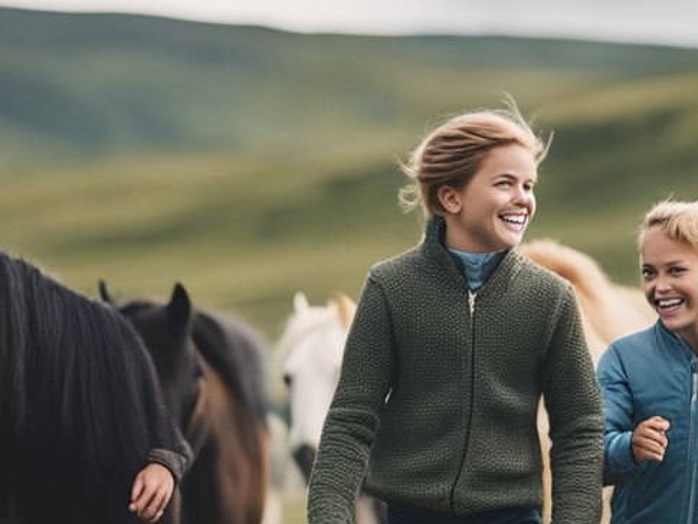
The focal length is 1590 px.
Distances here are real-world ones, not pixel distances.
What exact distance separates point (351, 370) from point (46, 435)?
1356 millimetres

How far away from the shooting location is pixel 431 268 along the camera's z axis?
201 inches

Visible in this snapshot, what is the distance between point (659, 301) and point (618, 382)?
0.31 meters

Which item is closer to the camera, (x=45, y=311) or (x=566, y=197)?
(x=45, y=311)

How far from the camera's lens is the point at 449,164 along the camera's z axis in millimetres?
5106

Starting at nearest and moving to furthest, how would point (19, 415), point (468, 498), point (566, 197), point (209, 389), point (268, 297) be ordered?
point (468, 498) < point (19, 415) < point (209, 389) < point (268, 297) < point (566, 197)

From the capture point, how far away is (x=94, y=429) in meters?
5.87

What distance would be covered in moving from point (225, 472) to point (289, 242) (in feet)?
222

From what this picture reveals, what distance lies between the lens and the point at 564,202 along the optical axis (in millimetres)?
76562

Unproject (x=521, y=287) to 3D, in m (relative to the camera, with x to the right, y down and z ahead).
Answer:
(0.55, 0.08, 5.08)

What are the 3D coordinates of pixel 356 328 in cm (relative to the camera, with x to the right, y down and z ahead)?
(2, 21, 507)

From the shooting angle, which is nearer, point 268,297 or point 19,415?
point 19,415

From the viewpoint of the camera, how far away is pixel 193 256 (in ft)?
249

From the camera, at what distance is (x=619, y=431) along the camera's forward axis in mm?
5313

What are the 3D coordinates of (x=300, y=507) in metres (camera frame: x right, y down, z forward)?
(-1.03, 5.15, 33.58)

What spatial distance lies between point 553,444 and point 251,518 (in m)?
4.57

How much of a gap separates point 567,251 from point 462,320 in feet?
12.1

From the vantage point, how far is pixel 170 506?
20.1 feet

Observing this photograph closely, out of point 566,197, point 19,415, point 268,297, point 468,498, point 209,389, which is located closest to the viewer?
point 468,498

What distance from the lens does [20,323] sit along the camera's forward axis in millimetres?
5752

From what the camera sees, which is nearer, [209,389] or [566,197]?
[209,389]

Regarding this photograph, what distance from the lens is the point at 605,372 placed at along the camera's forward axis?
543 cm

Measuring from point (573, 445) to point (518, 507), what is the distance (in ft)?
0.91
